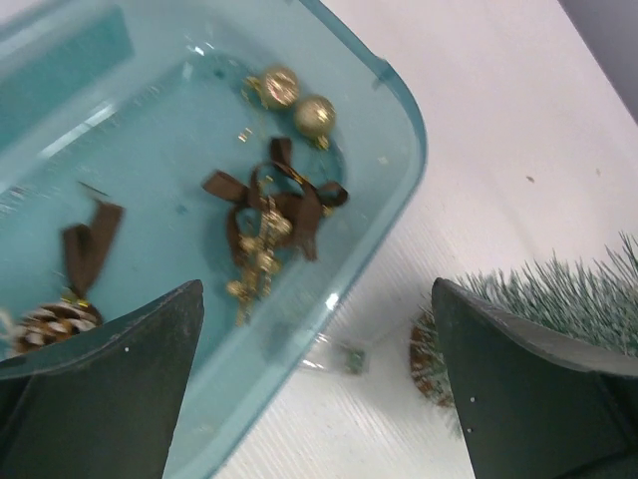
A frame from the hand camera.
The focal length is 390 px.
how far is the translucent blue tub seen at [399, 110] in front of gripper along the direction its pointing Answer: 20.9 cm.
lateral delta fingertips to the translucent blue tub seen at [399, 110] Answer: 6.7 cm to the right.
